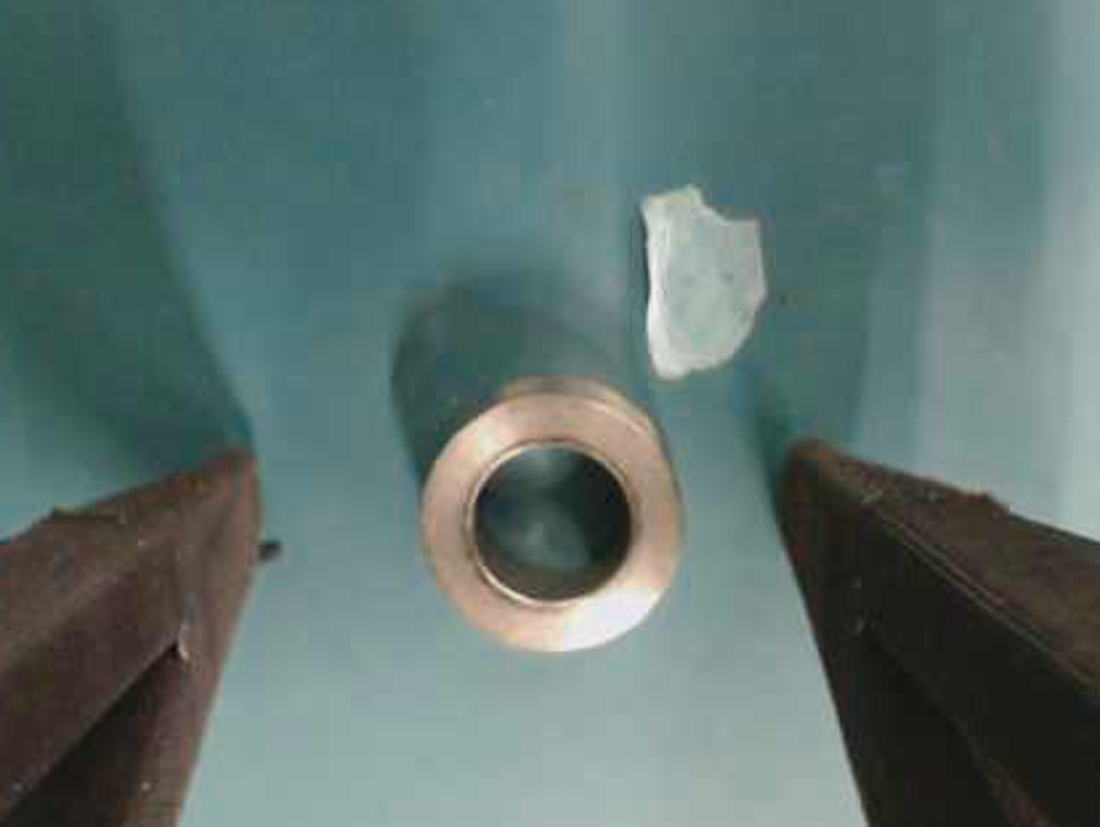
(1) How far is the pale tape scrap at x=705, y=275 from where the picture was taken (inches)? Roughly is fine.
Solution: 7
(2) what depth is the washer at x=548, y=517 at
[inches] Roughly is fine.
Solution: 7
